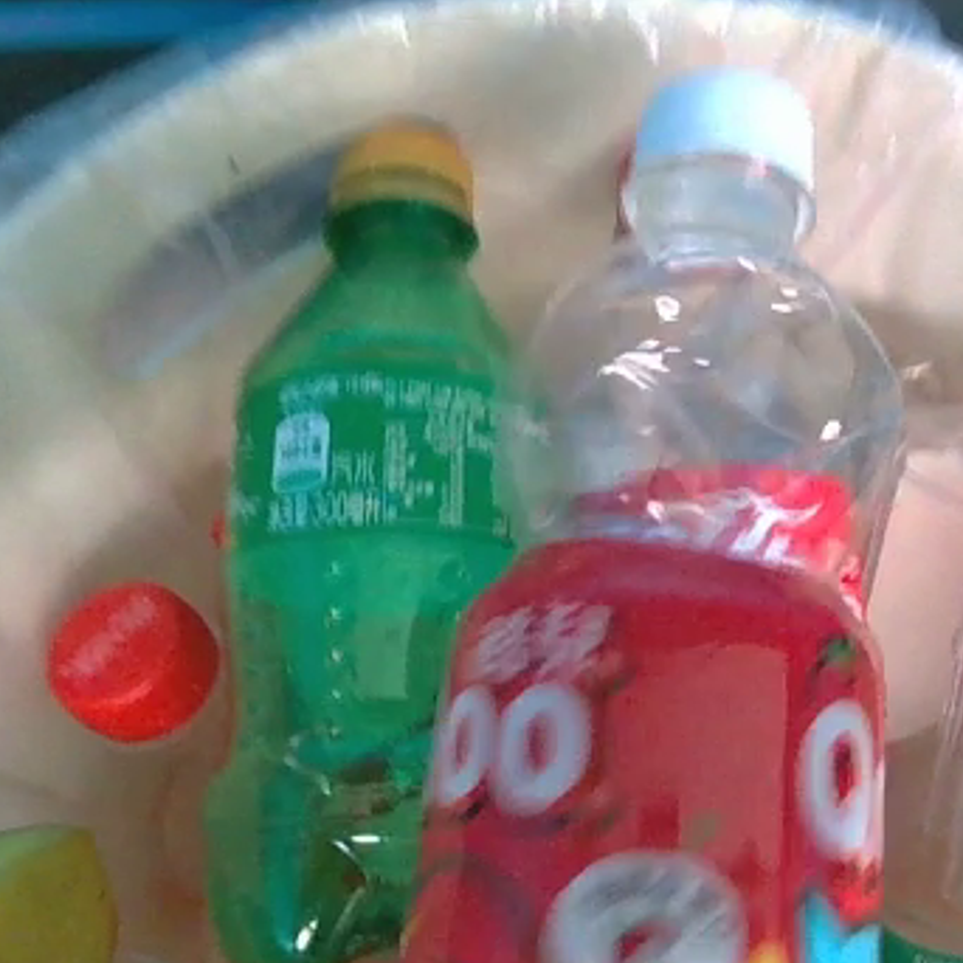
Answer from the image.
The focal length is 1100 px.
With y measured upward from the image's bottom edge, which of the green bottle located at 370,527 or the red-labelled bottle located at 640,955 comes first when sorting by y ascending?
the red-labelled bottle
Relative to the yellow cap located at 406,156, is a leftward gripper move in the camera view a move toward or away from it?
toward
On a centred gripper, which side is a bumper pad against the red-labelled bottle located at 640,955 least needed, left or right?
left
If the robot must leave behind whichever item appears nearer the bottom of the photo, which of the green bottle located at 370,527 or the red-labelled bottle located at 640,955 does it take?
the green bottle
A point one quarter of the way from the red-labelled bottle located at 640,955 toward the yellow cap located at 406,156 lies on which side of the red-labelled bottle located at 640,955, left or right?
left
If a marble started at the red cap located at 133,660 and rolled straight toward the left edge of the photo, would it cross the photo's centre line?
no
